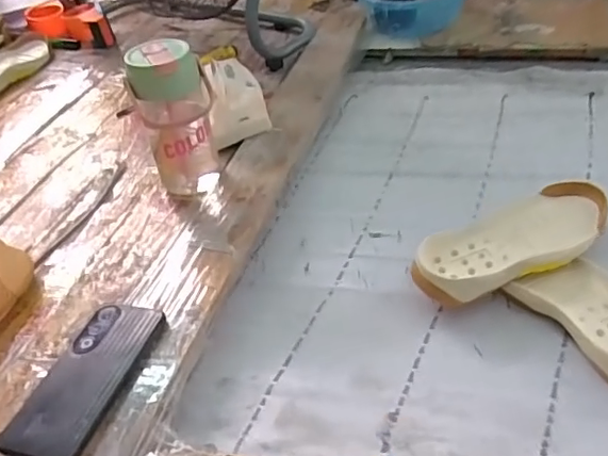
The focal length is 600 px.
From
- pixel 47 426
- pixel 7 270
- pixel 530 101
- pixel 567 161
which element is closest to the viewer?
pixel 47 426

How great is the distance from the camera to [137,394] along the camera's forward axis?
1.760 feet

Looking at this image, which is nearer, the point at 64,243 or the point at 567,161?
the point at 64,243

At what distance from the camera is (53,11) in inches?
51.75

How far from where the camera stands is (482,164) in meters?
0.84

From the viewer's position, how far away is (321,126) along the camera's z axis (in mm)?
953

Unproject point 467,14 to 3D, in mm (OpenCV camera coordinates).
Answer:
(331, -431, 1197)

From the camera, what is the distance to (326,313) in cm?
66.4

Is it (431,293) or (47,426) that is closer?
(47,426)

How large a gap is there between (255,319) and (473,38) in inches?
29.37

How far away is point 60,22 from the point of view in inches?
50.63

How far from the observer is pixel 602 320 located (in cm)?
58.3

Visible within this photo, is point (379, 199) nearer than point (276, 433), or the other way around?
point (276, 433)

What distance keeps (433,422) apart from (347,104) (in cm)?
63.2

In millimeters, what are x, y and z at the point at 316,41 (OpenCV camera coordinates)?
(24, -350, 1118)

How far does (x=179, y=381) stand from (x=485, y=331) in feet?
1.01

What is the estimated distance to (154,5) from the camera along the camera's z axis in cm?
134.5

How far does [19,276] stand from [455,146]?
0.61 metres

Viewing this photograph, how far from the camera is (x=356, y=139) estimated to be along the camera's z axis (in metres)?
0.95

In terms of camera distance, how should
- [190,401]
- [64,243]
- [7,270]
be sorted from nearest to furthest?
[190,401]
[7,270]
[64,243]

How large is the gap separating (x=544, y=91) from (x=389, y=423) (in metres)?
0.68

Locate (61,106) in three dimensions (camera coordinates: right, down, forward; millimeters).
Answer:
(-440, -221, 1096)

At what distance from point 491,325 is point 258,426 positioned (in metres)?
0.26
